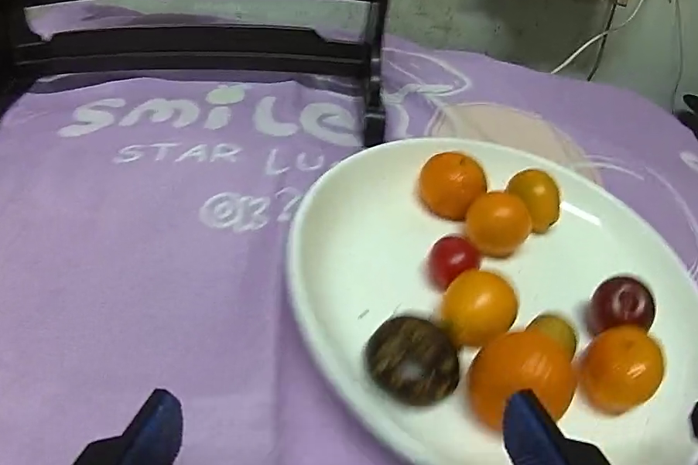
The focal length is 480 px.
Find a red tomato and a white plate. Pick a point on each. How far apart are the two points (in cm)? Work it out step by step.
Red tomato: pixel (454, 254), depth ≈ 23.9 cm
White plate: pixel (364, 234), depth ≈ 26.7 cm
Gap across the image ≈ 4.7 cm
Depth gap = 26.7 - 23.9 = 2.8 cm
Straight-line distance = √(gap across the image² + depth gap²) = √(4.7² + 2.8²) = 5.5 cm
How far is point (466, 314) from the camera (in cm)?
20.8
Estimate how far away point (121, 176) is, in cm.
28.3
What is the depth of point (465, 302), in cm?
21.0
